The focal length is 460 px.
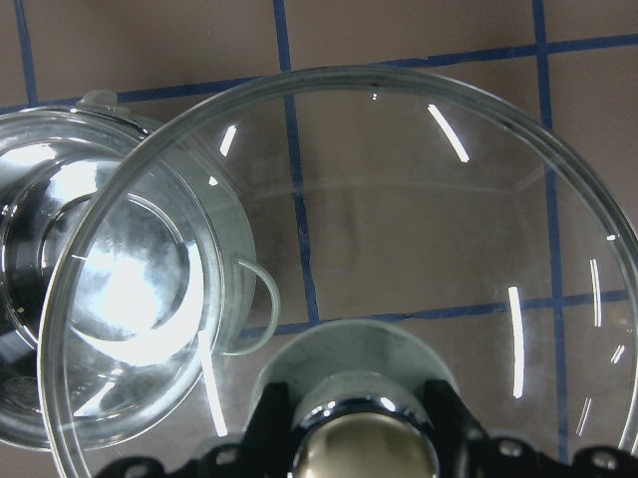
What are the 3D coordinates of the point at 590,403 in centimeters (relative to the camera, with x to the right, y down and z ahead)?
(26.0, 16.5, 44.9)

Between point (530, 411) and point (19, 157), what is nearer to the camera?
point (19, 157)

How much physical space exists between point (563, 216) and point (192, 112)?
1.241 ft

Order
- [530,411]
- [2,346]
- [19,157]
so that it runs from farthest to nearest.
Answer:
[530,411], [2,346], [19,157]

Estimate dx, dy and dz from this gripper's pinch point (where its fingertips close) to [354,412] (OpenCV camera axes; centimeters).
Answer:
(-0.3, -1.4, -3.9)

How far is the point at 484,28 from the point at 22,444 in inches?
20.00

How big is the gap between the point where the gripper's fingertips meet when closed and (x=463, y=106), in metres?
0.12

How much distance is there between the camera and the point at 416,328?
17.53 inches

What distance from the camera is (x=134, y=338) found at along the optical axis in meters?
0.33

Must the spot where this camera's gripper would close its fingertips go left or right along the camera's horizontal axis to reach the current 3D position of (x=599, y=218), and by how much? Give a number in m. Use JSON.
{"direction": "right", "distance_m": 0.096}

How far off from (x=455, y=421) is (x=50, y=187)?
38.7cm

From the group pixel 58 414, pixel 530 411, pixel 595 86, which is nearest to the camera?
pixel 58 414

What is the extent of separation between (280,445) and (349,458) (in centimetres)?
1.7

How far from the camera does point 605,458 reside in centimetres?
10.4

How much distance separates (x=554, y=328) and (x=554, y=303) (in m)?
0.02

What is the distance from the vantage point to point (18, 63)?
1.409 ft

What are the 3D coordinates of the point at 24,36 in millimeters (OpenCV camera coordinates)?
(-281, -187, 427)

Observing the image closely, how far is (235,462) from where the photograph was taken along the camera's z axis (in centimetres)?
10.7

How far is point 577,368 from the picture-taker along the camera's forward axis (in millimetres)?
446

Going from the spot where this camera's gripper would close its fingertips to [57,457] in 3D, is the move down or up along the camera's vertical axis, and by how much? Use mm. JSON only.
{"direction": "down", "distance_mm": 30}

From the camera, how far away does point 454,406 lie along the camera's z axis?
130 millimetres

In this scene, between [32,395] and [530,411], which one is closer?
[32,395]

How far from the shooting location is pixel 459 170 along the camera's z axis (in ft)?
1.37

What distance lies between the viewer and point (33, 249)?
0.41m

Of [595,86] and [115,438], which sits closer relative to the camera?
[115,438]

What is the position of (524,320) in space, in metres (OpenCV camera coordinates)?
(0.192, 0.081, 0.443)

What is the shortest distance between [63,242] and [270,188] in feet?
0.62
